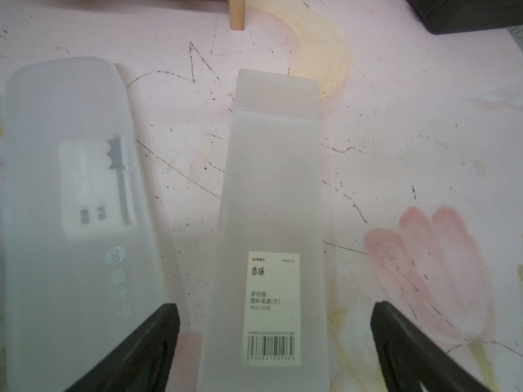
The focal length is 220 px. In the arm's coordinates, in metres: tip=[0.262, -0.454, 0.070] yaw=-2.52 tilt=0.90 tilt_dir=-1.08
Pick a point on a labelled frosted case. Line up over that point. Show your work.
Labelled frosted case: at (265, 339)
Going straight down, the gripper lands at: (263, 309)
Error right in the picture ≈ 0.001 m
Error up in the picture ≈ -0.016 m
Picture right, in the arm's axes = (cos(yaw), sin(yaw)) = (cos(-2.52), sin(-2.52)) = (-0.813, -0.582)
Picture up, in the arm's axes = (-sin(yaw), cos(yaw)) = (0.582, -0.813)
Move = error right × picture right + error up × picture up = 0.001 × (-0.813, -0.582) + (-0.016) × (0.582, -0.813) = (-0.010, 0.012) m
Target = tip + move = (0.262, -0.454) + (-0.010, 0.012) = (0.252, -0.442) m
Length of the move = √((-0.010)² + 0.012²) = 0.016 m
Lined up before moving (within 0.02 m)? 0.016 < 0.02, so yes
